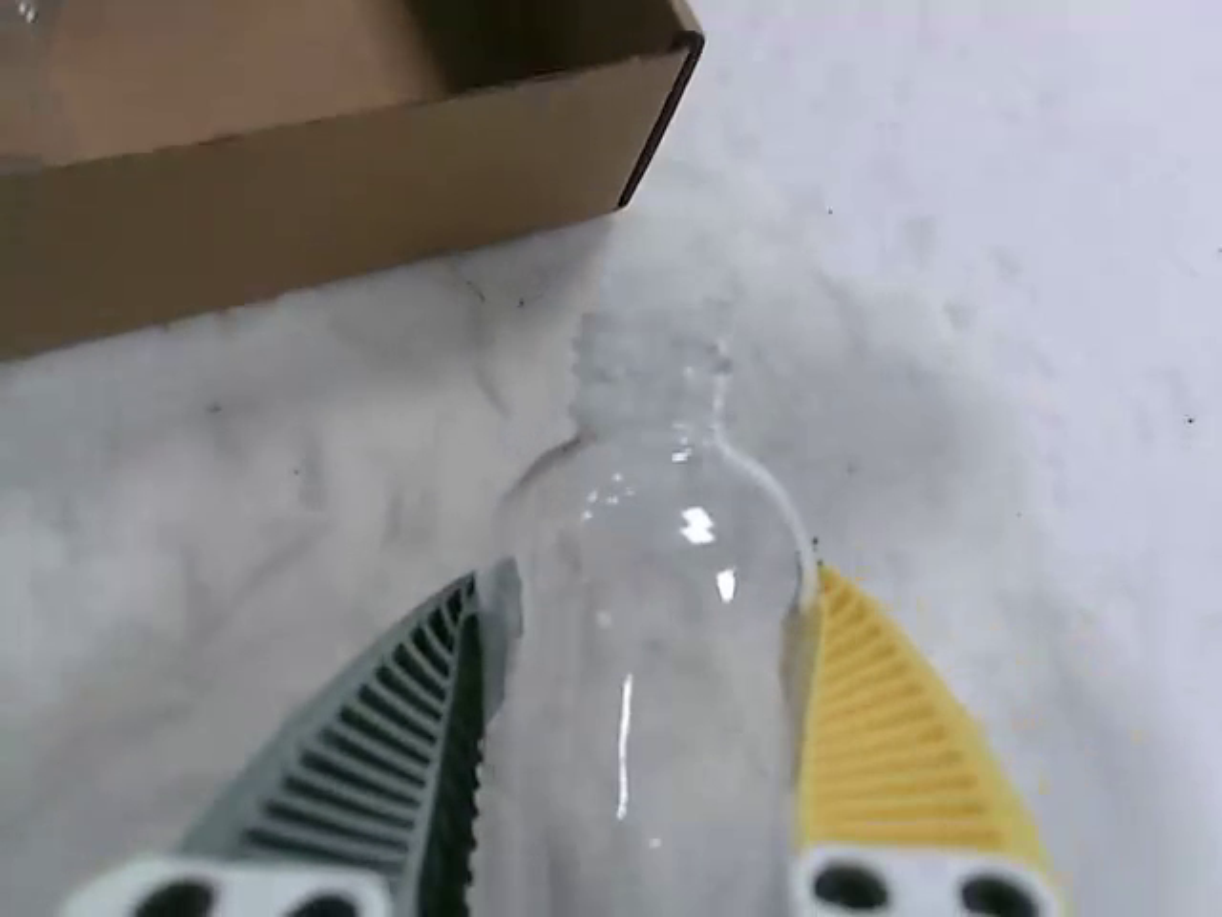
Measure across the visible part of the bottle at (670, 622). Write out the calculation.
True size ≈ 4.0 cm
Edge pixels: (522, 611), (781, 631)
Apparent size = √((781 - 522)² + (631 - 611)²) = 260 px
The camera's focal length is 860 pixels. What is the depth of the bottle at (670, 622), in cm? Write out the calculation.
Distance from the camera = focal length × true size / apparent size = 860 × 4.0 / 260 = 13.2 cm
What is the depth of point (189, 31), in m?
0.203
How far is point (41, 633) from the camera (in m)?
0.148
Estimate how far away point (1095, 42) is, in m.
0.276
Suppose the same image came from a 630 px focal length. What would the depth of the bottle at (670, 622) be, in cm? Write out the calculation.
Distance from the camera = focal length × true size / apparent size = 630 × 4.0 / 260 = 9.7 cm
